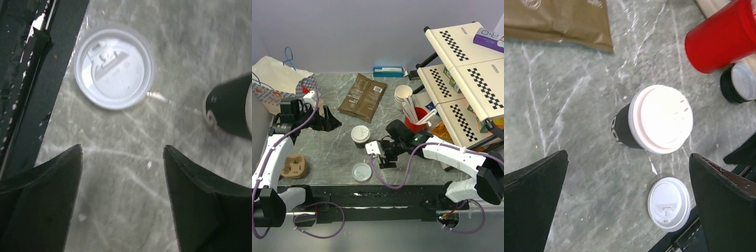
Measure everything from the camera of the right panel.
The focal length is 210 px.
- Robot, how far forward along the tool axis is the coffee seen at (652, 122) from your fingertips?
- 3.6 in more.
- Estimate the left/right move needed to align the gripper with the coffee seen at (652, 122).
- Around 1.0 in right.
